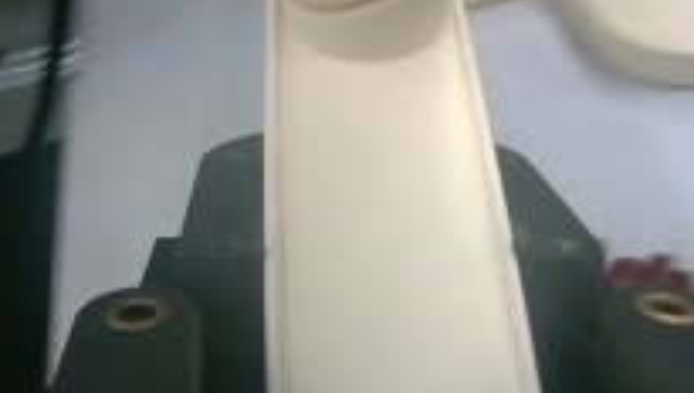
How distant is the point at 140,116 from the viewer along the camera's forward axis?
29.6cm

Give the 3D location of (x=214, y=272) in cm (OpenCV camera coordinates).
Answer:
(-1.4, 0.8, 7.8)

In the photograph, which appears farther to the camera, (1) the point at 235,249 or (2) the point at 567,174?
(2) the point at 567,174

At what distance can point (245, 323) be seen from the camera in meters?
0.078

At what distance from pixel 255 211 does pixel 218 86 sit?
22.7 centimetres

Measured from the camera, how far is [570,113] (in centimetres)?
27.7

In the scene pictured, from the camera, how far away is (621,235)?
244mm

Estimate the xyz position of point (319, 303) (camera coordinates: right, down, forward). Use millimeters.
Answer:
(-3, 11, 75)

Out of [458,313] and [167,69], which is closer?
[458,313]

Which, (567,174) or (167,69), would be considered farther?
(167,69)

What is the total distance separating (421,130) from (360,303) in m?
0.023

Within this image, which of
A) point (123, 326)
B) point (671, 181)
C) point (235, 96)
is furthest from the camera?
point (235, 96)

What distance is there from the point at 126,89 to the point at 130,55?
2.1cm

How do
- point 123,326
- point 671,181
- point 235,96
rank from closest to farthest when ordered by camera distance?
point 123,326, point 671,181, point 235,96

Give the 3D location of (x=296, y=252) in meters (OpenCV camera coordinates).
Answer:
(-0.006, 0.006, 0.078)

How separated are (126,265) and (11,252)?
7.7cm

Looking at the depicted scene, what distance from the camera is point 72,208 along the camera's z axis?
27.1 centimetres

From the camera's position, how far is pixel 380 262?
0.254 ft

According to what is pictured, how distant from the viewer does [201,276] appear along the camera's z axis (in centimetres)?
7.8

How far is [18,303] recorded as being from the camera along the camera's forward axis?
0.281 m

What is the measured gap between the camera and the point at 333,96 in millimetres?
88

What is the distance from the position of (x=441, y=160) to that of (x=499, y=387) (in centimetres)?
2.6
